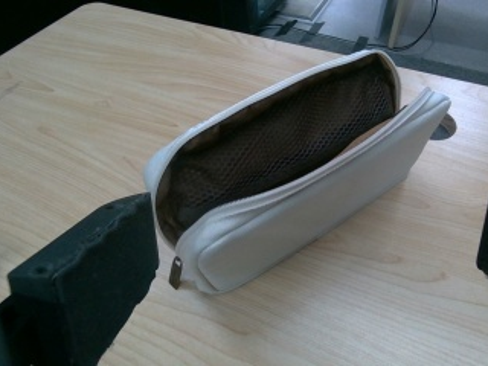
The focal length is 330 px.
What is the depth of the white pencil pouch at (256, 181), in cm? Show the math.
Physical span ≈ 19.9 cm
Edge pixels: (165, 239), (399, 92)
Span in pixels = √((399 − 165)² + (239 − 92)²) = 276 px
Distance = focal length × physical span ÷ span in pixels = 330 × 19.9 ÷ 276 = 23.8 cm
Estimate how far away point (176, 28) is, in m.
0.472
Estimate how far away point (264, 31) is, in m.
1.664
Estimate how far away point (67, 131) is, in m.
0.353
